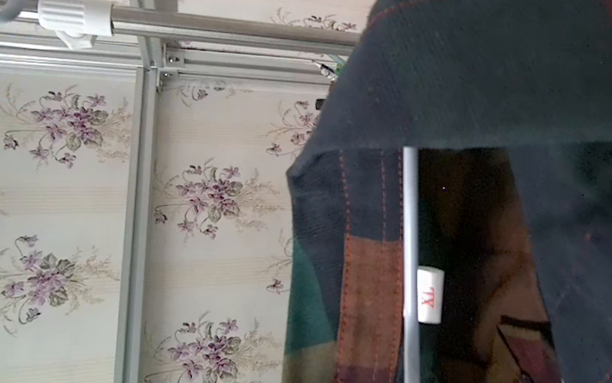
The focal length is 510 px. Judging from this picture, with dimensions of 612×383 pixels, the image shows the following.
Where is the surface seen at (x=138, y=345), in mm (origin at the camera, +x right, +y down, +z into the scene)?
(-218, 193, 803)

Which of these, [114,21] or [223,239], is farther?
[223,239]

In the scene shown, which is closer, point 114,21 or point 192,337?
point 114,21

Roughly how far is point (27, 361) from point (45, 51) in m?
0.413

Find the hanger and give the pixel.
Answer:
(410, 226)

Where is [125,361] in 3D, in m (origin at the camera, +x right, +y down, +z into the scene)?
(-0.233, 0.211, 0.796)

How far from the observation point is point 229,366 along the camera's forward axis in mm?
842

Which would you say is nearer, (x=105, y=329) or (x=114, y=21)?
(x=114, y=21)

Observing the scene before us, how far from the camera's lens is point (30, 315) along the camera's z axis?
822mm

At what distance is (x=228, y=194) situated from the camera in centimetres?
89.9

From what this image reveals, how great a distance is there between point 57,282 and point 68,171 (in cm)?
15.2

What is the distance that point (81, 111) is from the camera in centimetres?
89.1

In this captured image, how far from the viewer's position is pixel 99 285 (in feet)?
2.758

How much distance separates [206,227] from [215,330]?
0.487 feet

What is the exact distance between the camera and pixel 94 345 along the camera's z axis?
82.3 cm

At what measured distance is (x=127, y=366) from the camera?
796 millimetres

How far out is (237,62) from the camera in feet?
2.982

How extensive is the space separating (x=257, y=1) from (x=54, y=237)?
43.2 centimetres
